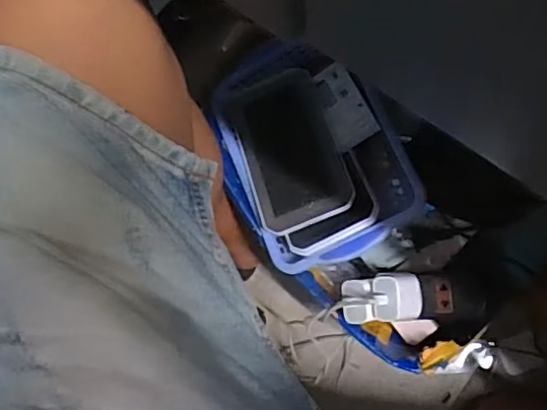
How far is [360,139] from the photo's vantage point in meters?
0.58

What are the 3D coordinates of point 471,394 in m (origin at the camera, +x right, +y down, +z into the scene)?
(0.268, 0.256, 0.799)

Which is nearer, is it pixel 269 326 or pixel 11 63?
pixel 11 63

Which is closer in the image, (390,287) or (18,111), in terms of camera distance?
(18,111)

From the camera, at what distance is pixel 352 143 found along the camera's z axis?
0.58 meters

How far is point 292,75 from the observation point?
625mm

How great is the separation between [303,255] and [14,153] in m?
0.30

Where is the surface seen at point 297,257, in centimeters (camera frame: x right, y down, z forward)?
(2.4, 5.1, 58.3)

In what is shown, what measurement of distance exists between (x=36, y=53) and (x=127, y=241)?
11.7cm

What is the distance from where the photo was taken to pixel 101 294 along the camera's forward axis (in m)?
0.33

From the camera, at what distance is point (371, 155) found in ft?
1.95

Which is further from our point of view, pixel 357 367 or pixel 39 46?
pixel 357 367

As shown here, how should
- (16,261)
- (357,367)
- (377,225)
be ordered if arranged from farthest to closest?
(357,367) → (377,225) → (16,261)

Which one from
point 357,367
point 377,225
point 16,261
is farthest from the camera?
point 357,367

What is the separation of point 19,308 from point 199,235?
107 millimetres

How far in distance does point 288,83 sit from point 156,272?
340 millimetres

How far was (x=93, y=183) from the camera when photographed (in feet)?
1.08

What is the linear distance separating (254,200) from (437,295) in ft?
0.67

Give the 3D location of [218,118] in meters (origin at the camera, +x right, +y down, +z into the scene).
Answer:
(-0.058, -0.092, 0.635)

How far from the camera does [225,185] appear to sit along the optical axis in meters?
0.61

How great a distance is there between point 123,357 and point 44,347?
0.136 ft

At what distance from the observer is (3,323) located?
0.33 meters

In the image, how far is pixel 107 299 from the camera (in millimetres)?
328
